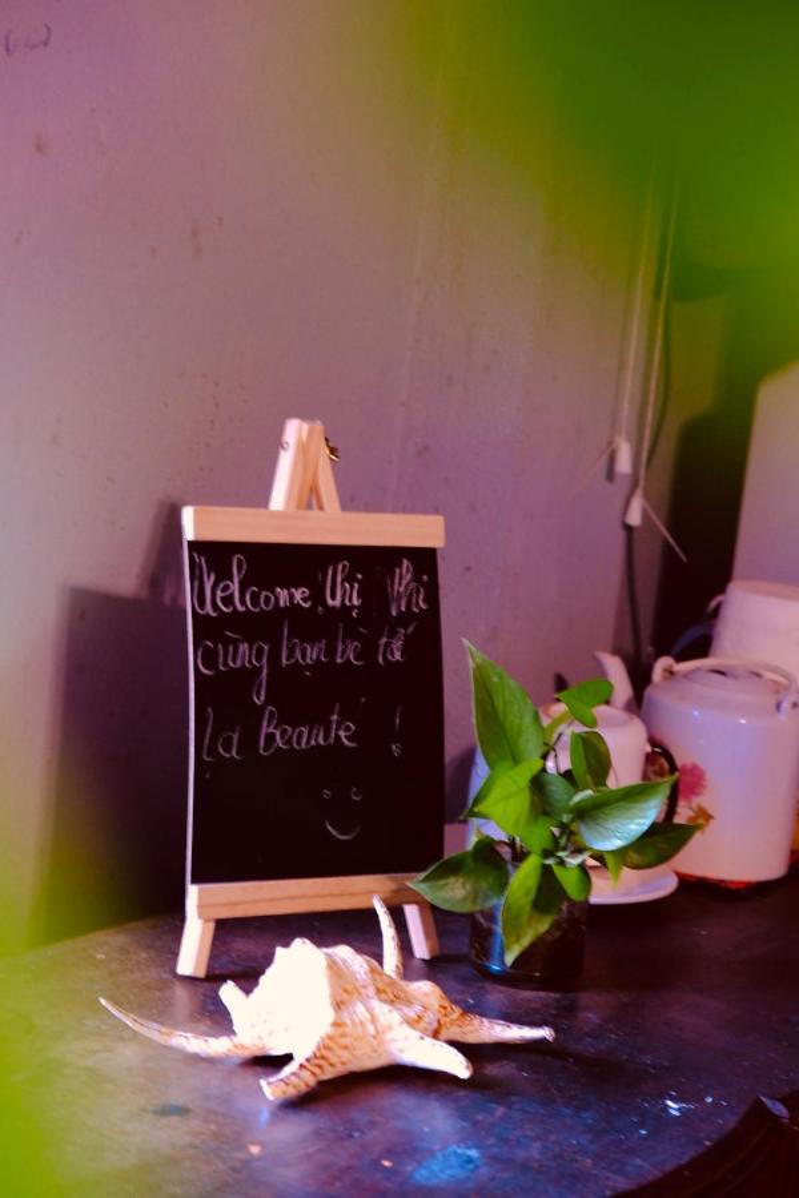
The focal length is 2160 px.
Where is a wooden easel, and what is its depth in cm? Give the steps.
Pixel: (316, 891)
Edge pixels: (296, 419), (296, 911)
Size in the image = 911 - 419 = 492 px
Real size ≈ 27.1 cm
Distance = focal length × real size / size in the image = 2160 × 27.1 / 492 = 119.0 cm
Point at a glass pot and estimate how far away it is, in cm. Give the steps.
Pixel: (537, 956)
Edge pixels: (469, 949), (583, 949)
Size in the image = 583 - 469 = 114 px
Real size ≈ 6.3 cm
Distance = focal length × real size / size in the image = 2160 × 6.3 / 114 = 119.4 cm
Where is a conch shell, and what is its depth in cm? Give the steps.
Pixel: (340, 1016)
Edge pixels: (116, 1016), (547, 1028)
Size in the image = √((547 - 116)² + (1028 - 1016)²) = 431 px
Real size ≈ 21.2 cm
Distance = focal length × real size / size in the image = 2160 × 21.2 / 431 = 106.2 cm
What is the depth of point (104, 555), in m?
1.192
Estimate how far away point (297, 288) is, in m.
1.271
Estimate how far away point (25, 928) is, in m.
1.192
